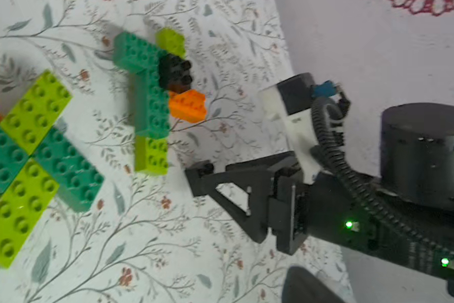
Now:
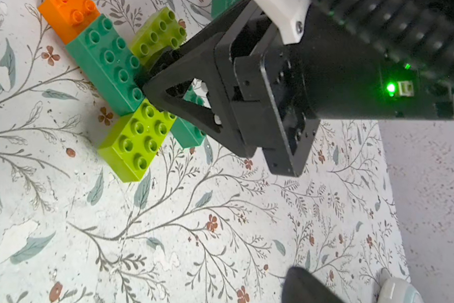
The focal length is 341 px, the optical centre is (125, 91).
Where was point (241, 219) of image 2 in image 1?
[159, 263]
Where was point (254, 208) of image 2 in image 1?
[174, 248]
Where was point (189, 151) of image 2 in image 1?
[97, 207]
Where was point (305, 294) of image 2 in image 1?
on the gripper
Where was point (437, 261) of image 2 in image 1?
hidden
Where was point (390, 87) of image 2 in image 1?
moved
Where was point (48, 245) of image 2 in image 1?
out of view
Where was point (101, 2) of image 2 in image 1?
out of view
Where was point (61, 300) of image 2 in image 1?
out of view
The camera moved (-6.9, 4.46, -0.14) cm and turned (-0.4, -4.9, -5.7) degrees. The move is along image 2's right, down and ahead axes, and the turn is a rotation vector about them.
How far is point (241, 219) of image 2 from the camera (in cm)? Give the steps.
In image 1: (159, 263)
Lens distortion: small, but non-square pixels can throw off triangulation
Estimated depth ≈ 34.4 cm
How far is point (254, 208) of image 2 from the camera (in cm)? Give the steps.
In image 1: (174, 248)
Lens distortion: small, but non-square pixels can throw off triangulation
Estimated depth ≈ 36.1 cm
